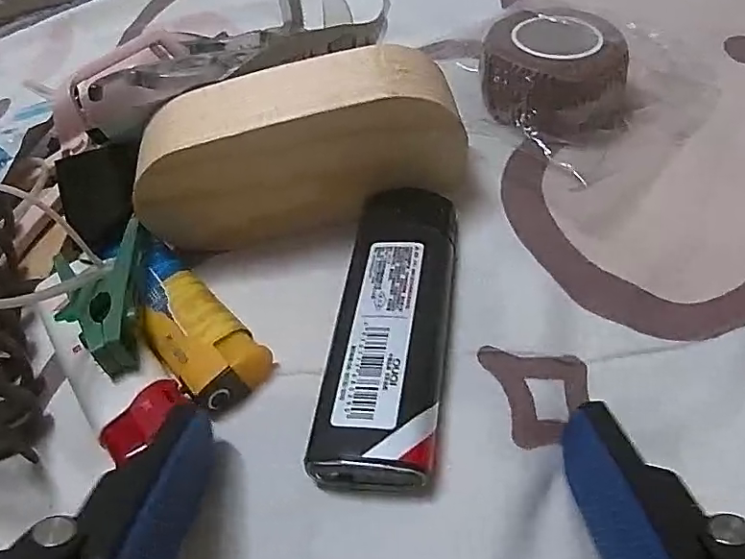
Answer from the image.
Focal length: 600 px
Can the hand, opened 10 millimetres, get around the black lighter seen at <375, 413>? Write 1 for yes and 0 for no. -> 0
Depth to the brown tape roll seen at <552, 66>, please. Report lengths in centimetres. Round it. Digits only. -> 16
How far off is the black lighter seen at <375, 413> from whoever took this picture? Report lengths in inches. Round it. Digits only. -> 4
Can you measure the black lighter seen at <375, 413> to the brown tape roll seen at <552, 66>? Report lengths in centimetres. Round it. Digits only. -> 11
